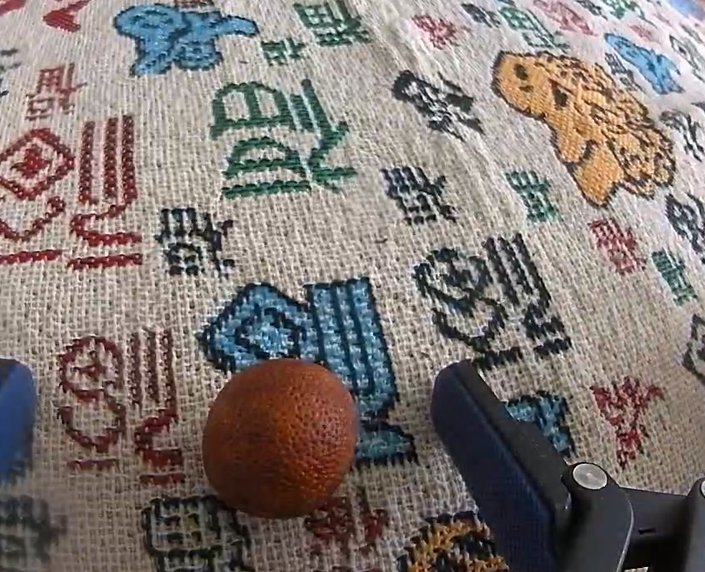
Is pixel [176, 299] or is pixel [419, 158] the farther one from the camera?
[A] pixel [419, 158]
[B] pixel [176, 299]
A
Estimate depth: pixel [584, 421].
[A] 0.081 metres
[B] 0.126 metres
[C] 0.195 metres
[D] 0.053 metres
B
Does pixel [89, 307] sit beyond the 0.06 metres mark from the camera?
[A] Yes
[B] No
A
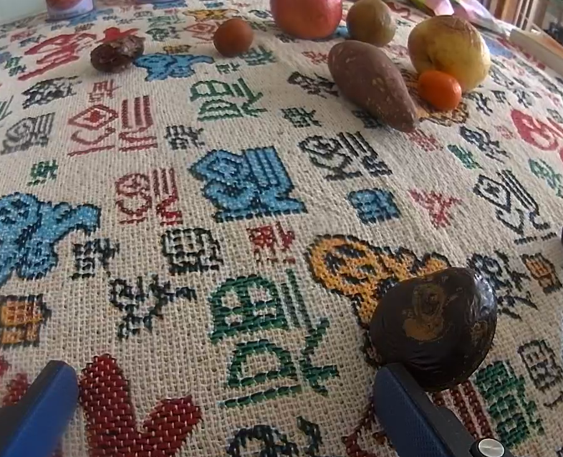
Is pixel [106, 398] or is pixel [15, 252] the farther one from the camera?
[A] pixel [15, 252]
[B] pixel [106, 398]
A
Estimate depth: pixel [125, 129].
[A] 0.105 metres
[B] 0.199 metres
B
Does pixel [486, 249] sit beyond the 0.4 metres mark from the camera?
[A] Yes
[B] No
B
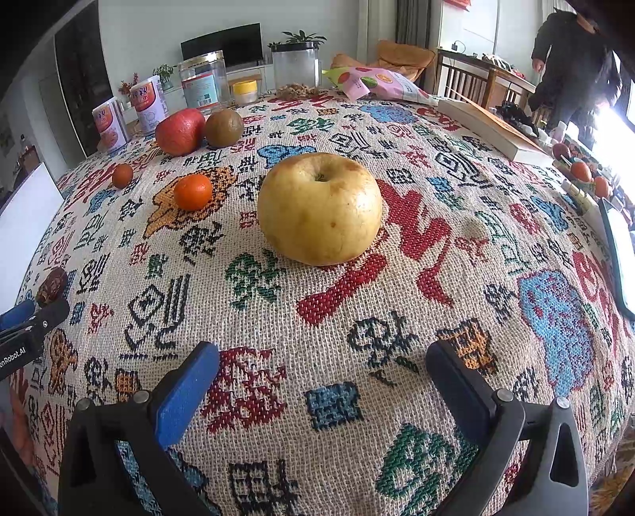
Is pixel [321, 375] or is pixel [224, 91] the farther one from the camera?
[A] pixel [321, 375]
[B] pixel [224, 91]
B
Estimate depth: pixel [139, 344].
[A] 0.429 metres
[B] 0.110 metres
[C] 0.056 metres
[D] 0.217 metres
B
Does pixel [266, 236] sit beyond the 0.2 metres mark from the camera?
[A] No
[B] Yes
A
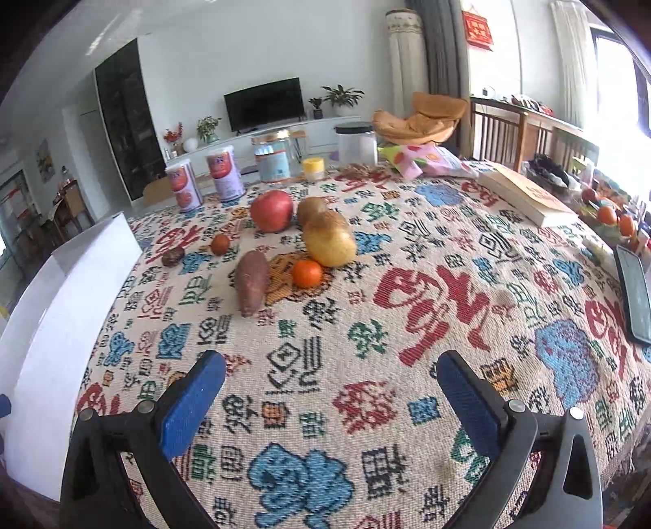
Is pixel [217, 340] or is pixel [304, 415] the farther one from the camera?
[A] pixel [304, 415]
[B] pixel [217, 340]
B
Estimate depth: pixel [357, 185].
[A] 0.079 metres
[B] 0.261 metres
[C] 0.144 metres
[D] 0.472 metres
D
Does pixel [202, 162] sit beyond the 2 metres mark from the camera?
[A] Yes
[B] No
A
